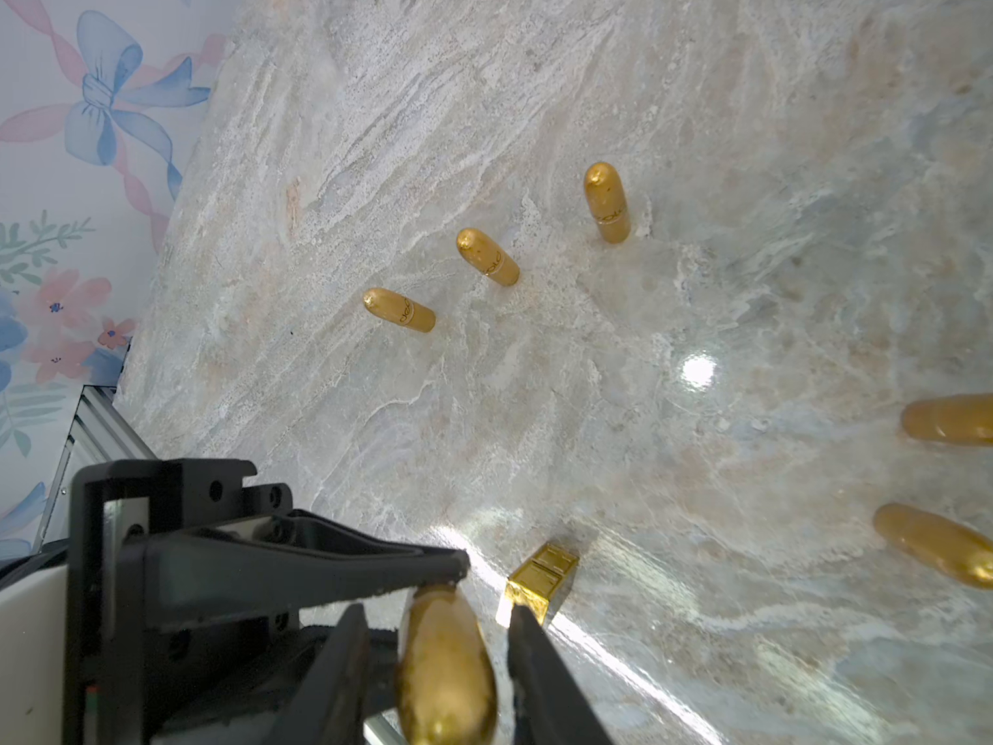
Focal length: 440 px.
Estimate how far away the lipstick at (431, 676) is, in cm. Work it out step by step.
Real size ~ 1.9 cm
Endpoints: (396, 676), (495, 676)
Size in the image = 495 - 396 = 99 px
Depth = focal length * real size / size in the image = 440 * 1.9 / 99 = 8.4 cm
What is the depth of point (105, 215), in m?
0.526
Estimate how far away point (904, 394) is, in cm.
21.3
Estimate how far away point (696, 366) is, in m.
0.255
